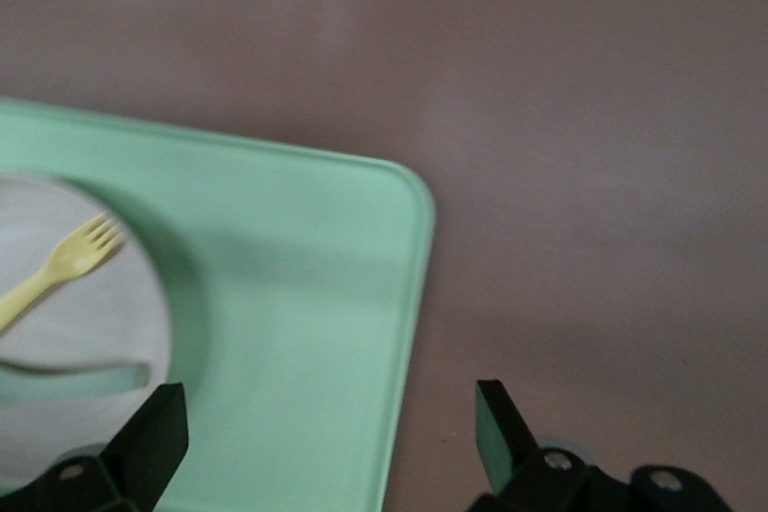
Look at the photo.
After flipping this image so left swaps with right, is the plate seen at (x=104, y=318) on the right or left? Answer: right
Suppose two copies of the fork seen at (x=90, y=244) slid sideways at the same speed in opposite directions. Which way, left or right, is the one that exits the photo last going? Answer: right
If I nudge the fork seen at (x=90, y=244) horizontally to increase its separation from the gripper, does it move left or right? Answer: left
